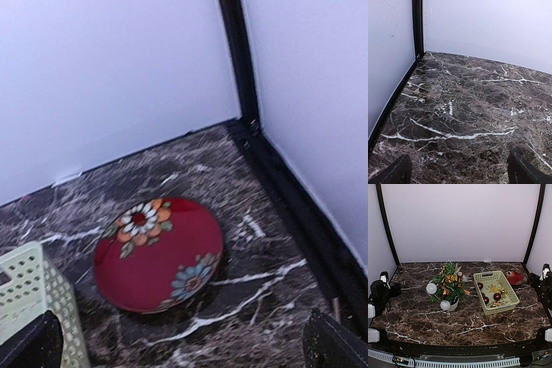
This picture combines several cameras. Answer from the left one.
How far away does the red flowered plate located at <157, 253> sit from the point where this was shot?
33.7 centimetres
Estimate the red flowered plate located at <157, 253>'s real width, not how big it looks in the image.
15.5 centimetres
